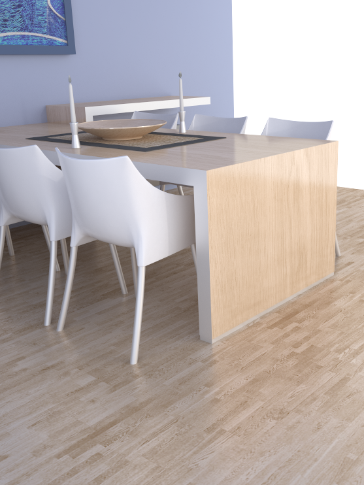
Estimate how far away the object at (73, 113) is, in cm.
281.7
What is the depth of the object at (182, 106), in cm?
337.9
